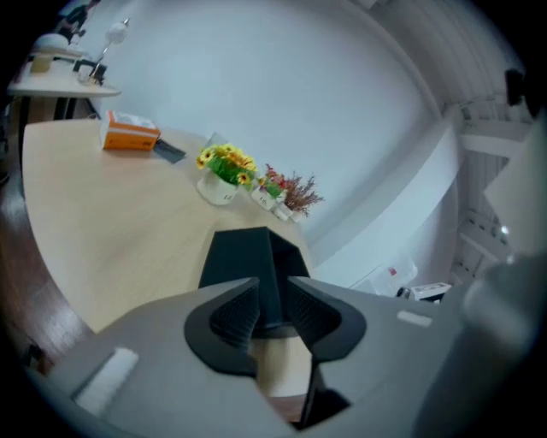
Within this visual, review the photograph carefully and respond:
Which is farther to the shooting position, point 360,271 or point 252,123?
point 360,271

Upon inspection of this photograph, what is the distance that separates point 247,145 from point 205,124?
0.350m

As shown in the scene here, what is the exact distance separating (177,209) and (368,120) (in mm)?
1244

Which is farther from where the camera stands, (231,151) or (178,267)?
(231,151)

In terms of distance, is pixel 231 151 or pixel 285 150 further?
pixel 285 150

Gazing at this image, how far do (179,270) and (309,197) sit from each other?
610mm

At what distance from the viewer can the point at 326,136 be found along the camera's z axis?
780 mm

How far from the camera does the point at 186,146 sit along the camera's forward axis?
1.550 ft

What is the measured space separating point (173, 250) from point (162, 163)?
0.281 m

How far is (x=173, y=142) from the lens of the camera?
41.0 cm

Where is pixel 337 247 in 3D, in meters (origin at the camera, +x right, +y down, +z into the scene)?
(0.494, 0.230, 0.930)

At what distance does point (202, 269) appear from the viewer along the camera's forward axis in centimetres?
20.3

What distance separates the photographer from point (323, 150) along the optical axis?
0.825 meters

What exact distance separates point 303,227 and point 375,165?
793 millimetres

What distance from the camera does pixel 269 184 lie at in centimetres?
58.0

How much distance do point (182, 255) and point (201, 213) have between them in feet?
0.433

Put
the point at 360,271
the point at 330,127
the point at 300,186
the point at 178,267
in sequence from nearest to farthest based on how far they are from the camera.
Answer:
the point at 178,267 → the point at 300,186 → the point at 330,127 → the point at 360,271

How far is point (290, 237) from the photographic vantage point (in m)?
0.621

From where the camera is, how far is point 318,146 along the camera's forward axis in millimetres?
814

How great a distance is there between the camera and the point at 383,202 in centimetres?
79.2

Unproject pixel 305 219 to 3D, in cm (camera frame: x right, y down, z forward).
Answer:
(26.8, 1.1, 106.1)

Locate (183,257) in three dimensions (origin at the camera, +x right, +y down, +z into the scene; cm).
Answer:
(-15.7, 6.8, 19.2)

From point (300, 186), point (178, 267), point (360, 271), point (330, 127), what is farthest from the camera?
point (360, 271)
